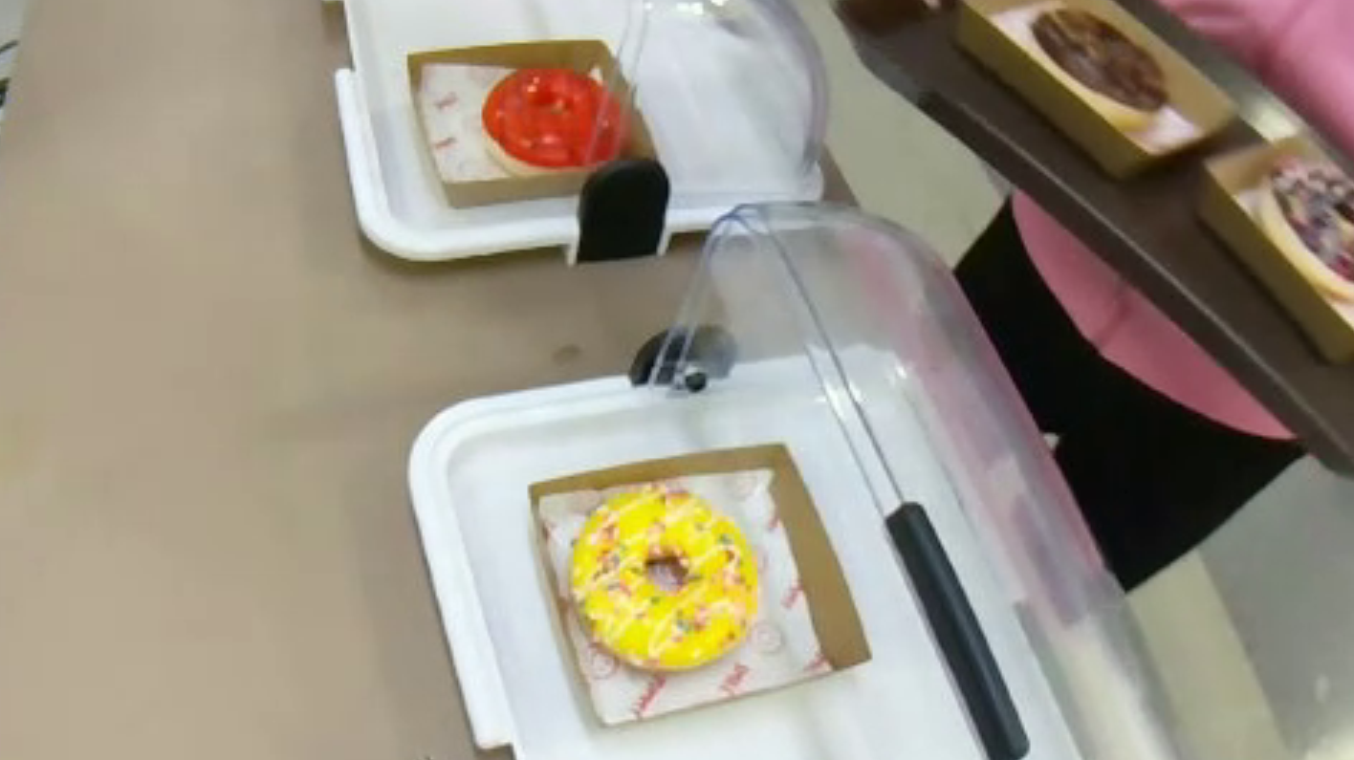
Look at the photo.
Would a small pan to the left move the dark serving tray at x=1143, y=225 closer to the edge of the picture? Yes.
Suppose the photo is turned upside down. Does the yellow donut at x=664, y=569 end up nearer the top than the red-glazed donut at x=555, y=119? Yes.
